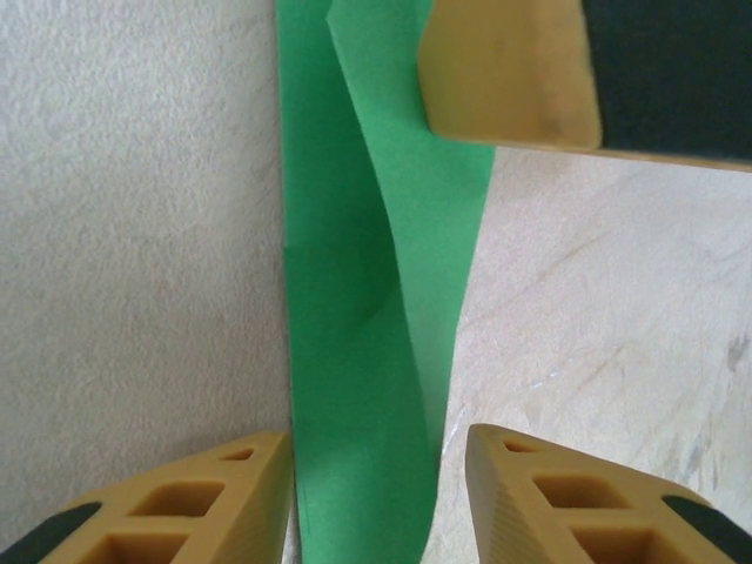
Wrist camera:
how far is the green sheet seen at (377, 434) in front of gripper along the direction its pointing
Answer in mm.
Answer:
7 mm.
